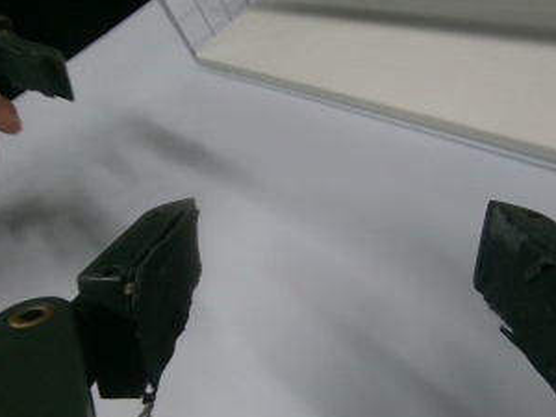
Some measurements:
> Which is farther from the spot the photo was taken from, the spot at pixel 401,238 or the spot at pixel 93,323?
(a) the spot at pixel 401,238 (b) the spot at pixel 93,323
a
> Distance of the spot at pixel 167,182 from the lens?
(a) 0.168 m (b) 0.514 m (c) 0.899 m (d) 0.294 m
d
> I need to know which of the spot at pixel 445,204 and the spot at pixel 482,56 is farther from the camera.
(a) the spot at pixel 482,56 (b) the spot at pixel 445,204
a
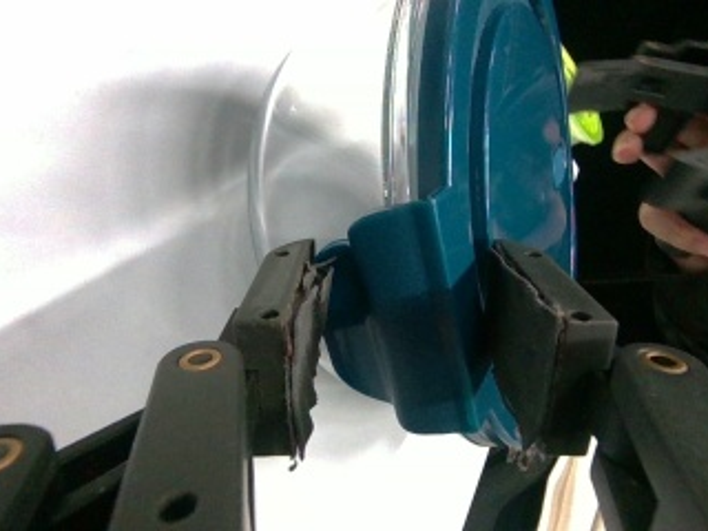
> Which is farther from the spot the photo was taken from, the spot at pixel 355,193 or the spot at pixel 372,279?
(a) the spot at pixel 355,193 (b) the spot at pixel 372,279
a
> Distance of the spot at pixel 65,401 from the lens?
(a) 0.227 m (b) 0.463 m (c) 0.943 m (d) 0.111 m
d
> I need to know which of the spot at pixel 195,67 and the spot at pixel 1,56 is farther from the camera.
(a) the spot at pixel 195,67 (b) the spot at pixel 1,56
a
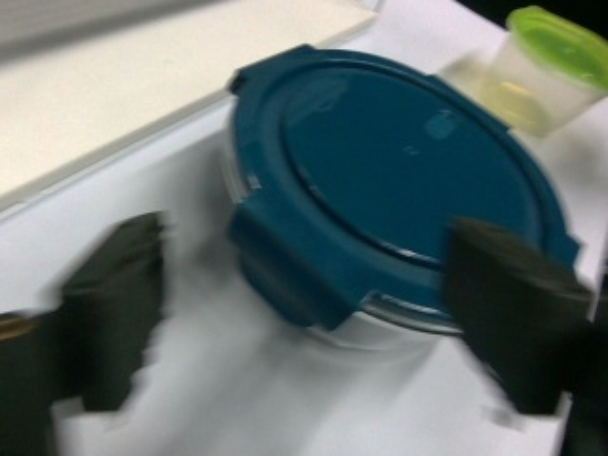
> Which is farther from the spot the photo was taken from, the spot at pixel 76,426 or the spot at pixel 348,92?
(a) the spot at pixel 348,92 (b) the spot at pixel 76,426
a
> Distance of the spot at pixel 390,320 from the lens?
(a) 0.177 m (b) 0.256 m (c) 0.122 m
c
> I need to know which of the spot at pixel 92,342 and the spot at pixel 35,114 is farther from the camera.
(a) the spot at pixel 92,342 (b) the spot at pixel 35,114
b
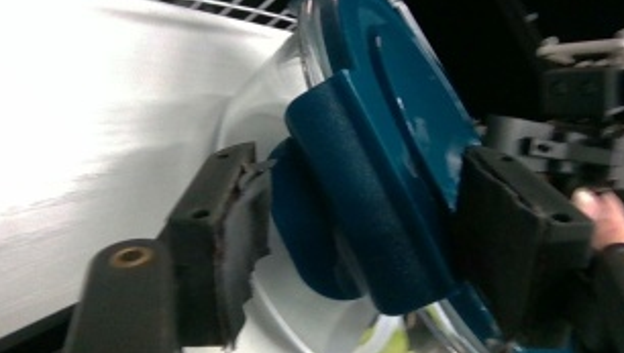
> Which is farther from the spot the photo was taken from, the spot at pixel 445,23 or the spot at pixel 614,227?
(a) the spot at pixel 445,23 (b) the spot at pixel 614,227
a
> Distance of the spot at pixel 578,7 from the lens?
(a) 1.000 m (b) 7.563 m (c) 3.853 m (d) 1.963 m
a
> I need to know which of the spot at pixel 594,29 and the spot at pixel 482,111 is farther from the camera.
(a) the spot at pixel 482,111 (b) the spot at pixel 594,29
a
